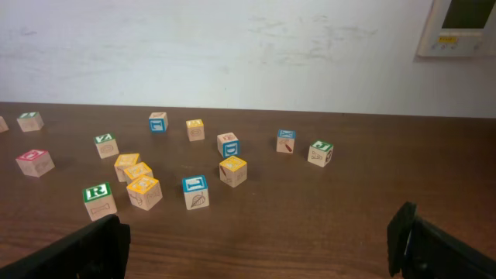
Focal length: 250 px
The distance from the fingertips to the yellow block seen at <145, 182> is 27.7 centimeters.
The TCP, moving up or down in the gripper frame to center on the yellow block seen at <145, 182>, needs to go 12.2 centimeters down.
